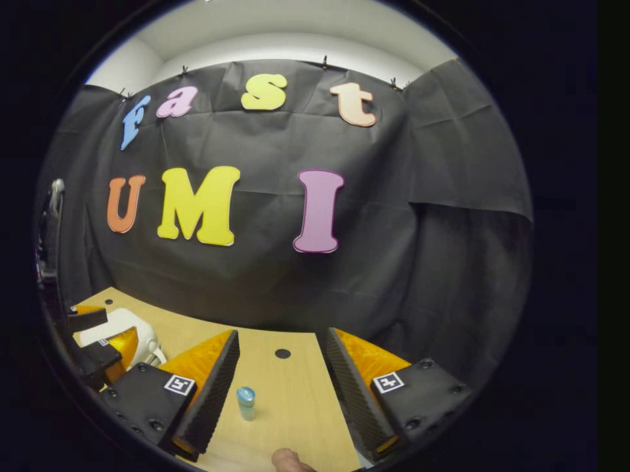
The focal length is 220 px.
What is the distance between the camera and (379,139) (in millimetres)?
725

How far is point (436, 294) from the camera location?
0.70 metres

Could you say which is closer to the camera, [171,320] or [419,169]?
[171,320]

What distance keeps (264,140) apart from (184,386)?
77.4cm

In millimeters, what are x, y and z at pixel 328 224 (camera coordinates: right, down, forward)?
(44, -43, 692)

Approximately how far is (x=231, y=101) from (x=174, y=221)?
57.9 cm

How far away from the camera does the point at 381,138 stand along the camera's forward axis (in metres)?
0.73

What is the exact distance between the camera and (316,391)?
1.451 feet

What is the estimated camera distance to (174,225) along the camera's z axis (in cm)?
65.7

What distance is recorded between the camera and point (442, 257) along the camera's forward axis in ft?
2.33

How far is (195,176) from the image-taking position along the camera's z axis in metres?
0.65

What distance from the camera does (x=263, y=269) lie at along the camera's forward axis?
2.233 ft

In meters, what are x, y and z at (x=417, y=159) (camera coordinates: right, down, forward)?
(0.445, -0.372, 0.794)

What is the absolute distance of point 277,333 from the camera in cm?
73.2

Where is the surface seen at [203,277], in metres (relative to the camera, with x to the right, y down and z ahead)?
(-0.389, 0.161, 0.669)

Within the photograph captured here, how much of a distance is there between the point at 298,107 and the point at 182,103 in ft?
1.66

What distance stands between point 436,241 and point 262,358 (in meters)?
0.77

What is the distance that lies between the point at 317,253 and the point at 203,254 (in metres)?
0.39

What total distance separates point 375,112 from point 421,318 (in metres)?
0.95
